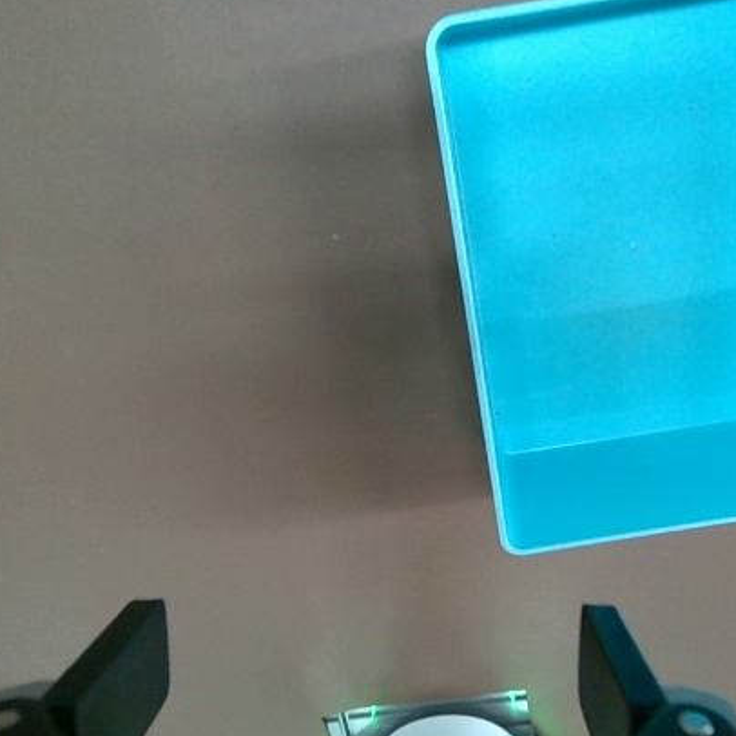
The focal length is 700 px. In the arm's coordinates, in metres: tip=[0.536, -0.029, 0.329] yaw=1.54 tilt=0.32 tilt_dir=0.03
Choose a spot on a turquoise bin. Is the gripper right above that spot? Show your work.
Turquoise bin: at (686, 156)
Spot straight below the gripper: (393, 246)
Error right in the image ≈ 0.186 m
Error up in the image ≈ 0.057 m
Image right, in the arm's axes = (cos(yaw), sin(yaw)) = (cos(1.54), sin(1.54)) = (0.031, 1.000)
Image up, in the arm's axes = (-sin(yaw), cos(yaw)) = (-1.000, 0.031)
Move = error right × image right + error up × image up = 0.186 × (0.031, 1.000) + 0.057 × (-1.000, 0.031) = (-0.051, 0.188) m
Goal = tip + move = (0.536, -0.029) + (-0.051, 0.188) = (0.485, 0.159) m
Distance to move = √((-0.051)² + 0.188²) = 0.195 m
Lined up (within 0.02 m)? 0.195 ≥ 0.02, so no
